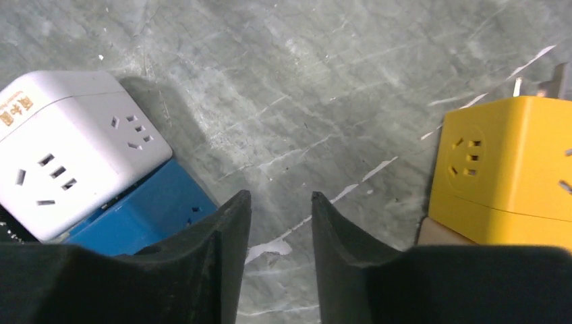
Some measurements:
(1) If a bug swapped left and right in a detector, which object would it wrongly call the left one, the blue cube socket or the yellow cube at (x=501, y=198)? Answer in JSON.
Solution: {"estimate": "the yellow cube"}
(2) Suppose something hits the blue cube socket on the side opposite the yellow cube at (x=501, y=198). Does the blue cube socket move left or right in the image? Answer in JSON.
Solution: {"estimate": "right"}
